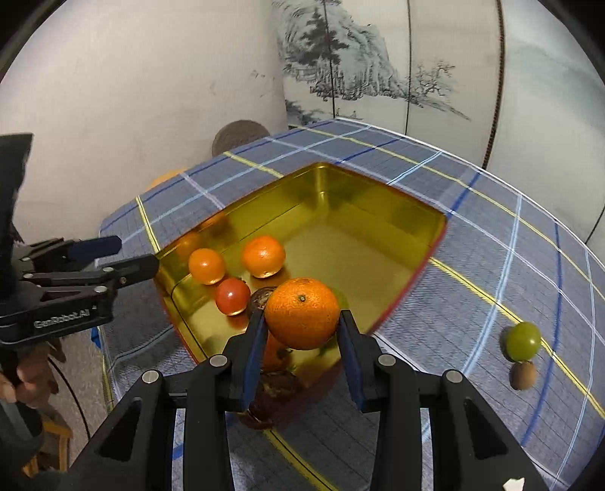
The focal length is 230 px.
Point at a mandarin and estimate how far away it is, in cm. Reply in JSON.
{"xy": [301, 311], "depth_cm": 10.7}
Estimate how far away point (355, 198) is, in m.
0.273
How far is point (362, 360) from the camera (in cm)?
8.0
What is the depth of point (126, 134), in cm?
99.5
